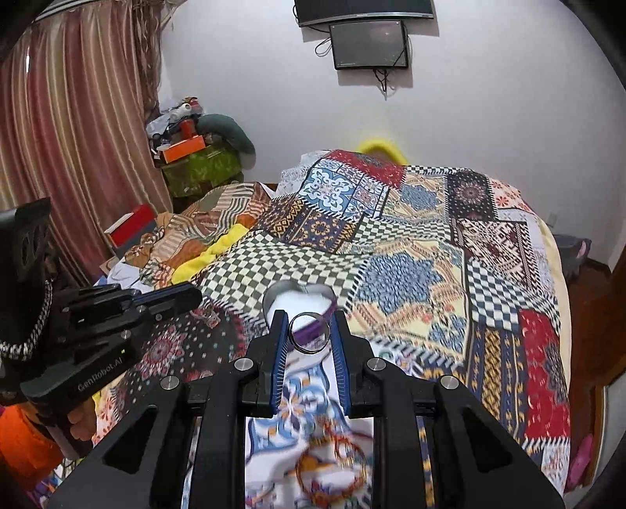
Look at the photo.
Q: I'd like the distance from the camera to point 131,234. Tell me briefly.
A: The depth of point 131,234 is 0.999 m.
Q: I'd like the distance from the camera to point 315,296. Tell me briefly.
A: The depth of point 315,296 is 0.331 m.
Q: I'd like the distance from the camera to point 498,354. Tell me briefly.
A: The depth of point 498,354 is 0.210 m.
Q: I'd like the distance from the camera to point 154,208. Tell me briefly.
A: The depth of point 154,208 is 1.585 m.
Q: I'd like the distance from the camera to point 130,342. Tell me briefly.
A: The depth of point 130,342 is 0.099 m.
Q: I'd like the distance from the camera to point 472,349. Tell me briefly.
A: The depth of point 472,349 is 0.224 m.
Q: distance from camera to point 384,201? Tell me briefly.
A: The depth at point 384,201 is 0.594 m.
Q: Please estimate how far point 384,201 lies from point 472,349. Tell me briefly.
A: The Euclidean distance from point 384,201 to point 472,349 measures 0.451 m.
